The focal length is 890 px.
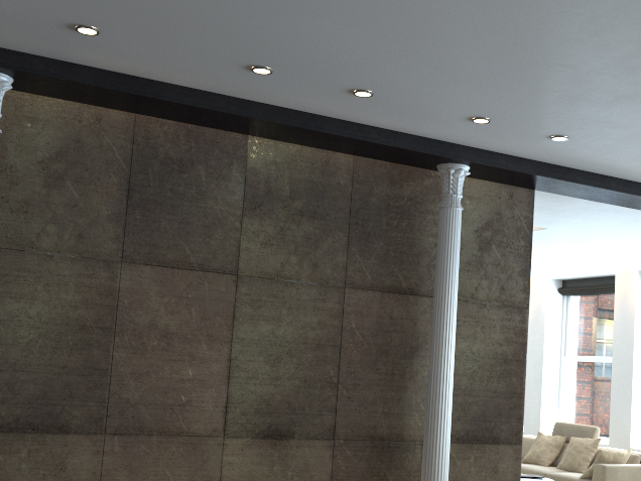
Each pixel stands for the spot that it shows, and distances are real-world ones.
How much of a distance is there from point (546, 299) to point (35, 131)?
31.3 ft

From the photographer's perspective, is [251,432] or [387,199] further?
[387,199]

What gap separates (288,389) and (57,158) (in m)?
1.98

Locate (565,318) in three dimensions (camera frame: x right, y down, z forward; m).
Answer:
(3.70, 1.17, 13.25)

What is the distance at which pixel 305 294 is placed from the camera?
19.1ft

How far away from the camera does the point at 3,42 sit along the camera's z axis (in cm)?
469

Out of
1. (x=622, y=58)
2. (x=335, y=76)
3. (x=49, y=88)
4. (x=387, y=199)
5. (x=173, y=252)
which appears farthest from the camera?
(x=387, y=199)

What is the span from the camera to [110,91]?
16.5 ft

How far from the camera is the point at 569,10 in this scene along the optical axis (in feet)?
12.0

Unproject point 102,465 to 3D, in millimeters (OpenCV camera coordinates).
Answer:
(-1254, 1296, 5192)

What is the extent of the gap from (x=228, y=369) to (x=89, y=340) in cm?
86

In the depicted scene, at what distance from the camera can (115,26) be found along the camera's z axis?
4.32m

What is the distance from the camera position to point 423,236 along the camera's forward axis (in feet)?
20.5

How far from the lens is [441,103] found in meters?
5.06

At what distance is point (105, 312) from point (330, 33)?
7.20 feet

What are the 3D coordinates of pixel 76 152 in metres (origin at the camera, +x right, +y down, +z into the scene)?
(-1.41, -0.51, 5.31)

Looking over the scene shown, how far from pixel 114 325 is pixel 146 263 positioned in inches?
16.1

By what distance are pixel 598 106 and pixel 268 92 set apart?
1843 mm

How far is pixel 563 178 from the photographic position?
6275mm

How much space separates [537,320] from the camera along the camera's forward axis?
13306 mm

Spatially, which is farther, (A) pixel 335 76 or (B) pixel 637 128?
(B) pixel 637 128

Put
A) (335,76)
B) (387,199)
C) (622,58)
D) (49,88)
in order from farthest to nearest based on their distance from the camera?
1. (387,199)
2. (49,88)
3. (335,76)
4. (622,58)

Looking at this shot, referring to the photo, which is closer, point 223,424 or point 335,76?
point 335,76
